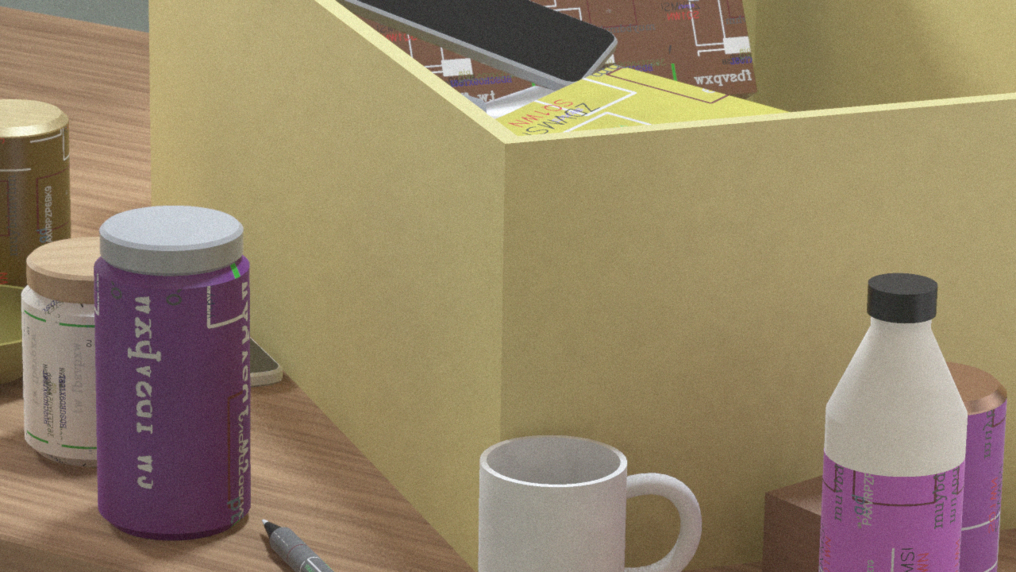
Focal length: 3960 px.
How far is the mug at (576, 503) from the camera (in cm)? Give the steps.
Physical size ≈ 10.3 cm
Endpoints: (479, 503), (698, 503)
Apparent size = 698 - 479 = 219 px
Depth = focal length × physical size / apparent size = 3960 × 10.3 / 219 = 186.2 cm
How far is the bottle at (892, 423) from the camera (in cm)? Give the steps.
Physical size ≈ 6.0 cm
Endpoints: (826, 420), (966, 427)
Apparent size = √((966 - 826)² + (427 - 420)²) = 140 px
Depth = focal length × physical size / apparent size = 3960 × 6.0 / 140 = 169.7 cm
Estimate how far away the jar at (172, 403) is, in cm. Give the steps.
Physical size ≈ 16.2 cm
Endpoints: (171, 206), (173, 540)
Apparent size = √((173 - 171)² + (540 - 206)²) = 334 px
Depth = focal length × physical size / apparent size = 3960 × 16.2 / 334 = 192.1 cm
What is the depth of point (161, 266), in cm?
187.3
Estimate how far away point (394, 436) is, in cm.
198.5
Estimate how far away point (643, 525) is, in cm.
187.7
